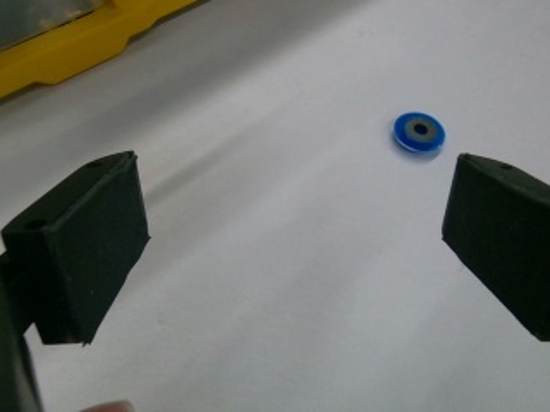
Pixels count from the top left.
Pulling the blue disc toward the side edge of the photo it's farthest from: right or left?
Left
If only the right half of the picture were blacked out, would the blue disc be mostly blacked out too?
Yes
